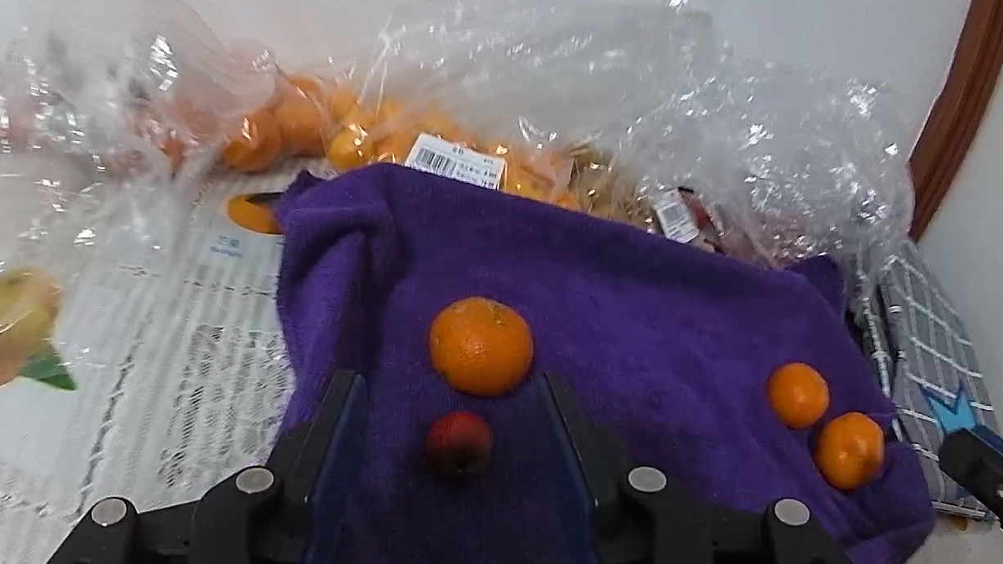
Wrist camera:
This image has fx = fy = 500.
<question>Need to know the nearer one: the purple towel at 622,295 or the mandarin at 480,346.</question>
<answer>the mandarin</answer>
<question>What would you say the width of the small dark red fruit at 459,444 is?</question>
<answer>2.2 cm</answer>
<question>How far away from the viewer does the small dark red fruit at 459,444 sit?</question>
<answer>16.0 cm</answer>
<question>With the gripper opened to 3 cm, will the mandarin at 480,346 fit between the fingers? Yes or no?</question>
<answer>no</answer>
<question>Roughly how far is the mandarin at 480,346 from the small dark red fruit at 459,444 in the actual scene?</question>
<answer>4.1 cm</answer>
